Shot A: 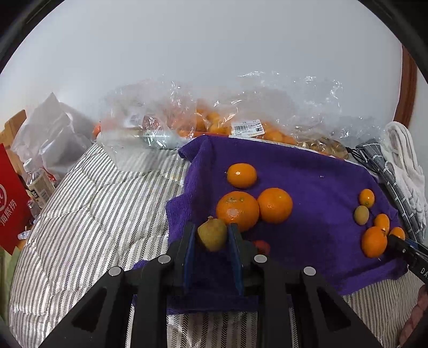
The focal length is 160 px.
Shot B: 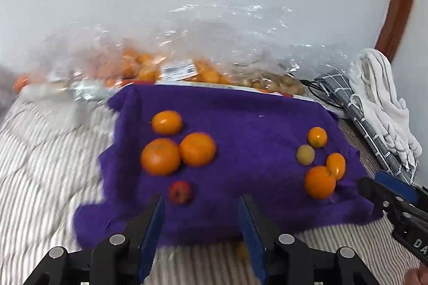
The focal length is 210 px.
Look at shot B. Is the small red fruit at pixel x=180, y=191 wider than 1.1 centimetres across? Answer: yes
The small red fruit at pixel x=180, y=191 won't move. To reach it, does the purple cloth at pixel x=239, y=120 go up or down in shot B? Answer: down
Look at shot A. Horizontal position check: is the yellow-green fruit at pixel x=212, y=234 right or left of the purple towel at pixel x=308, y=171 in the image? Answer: left
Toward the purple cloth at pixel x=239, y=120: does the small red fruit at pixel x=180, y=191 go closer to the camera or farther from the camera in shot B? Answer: farther
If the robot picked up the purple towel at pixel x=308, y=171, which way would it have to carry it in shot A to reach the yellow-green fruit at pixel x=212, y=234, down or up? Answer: down
